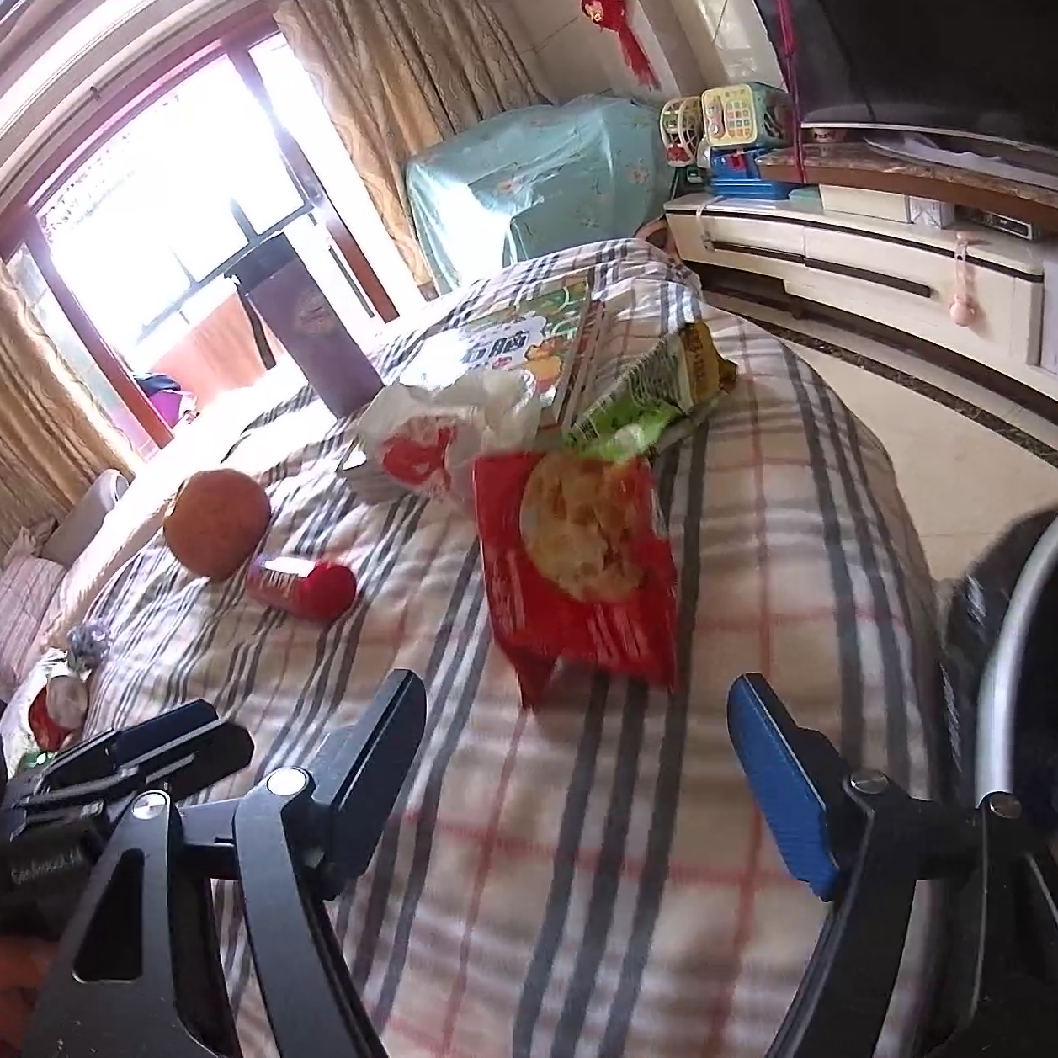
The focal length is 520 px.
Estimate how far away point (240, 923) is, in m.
0.141
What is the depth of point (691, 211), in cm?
124.9
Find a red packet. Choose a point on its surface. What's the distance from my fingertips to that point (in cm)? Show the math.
Where the fingertips would meet: pixel (577, 685), depth ~ 12.9 cm
Red packet: pixel (578, 566), depth ~ 15.6 cm
Forward = object depth - fingertip depth = 15.6 - 12.9 = 2.7 cm
Right of the fingertips ~ 0.1 cm
Down from the fingertips ~ -2.9 cm
Distance = sqrt(forward**2 + right**2 + down**2) = sqrt(2.7**2 + 0.1**2 + (-2.9)**2) = 4.0 cm
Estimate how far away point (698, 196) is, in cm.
128.1
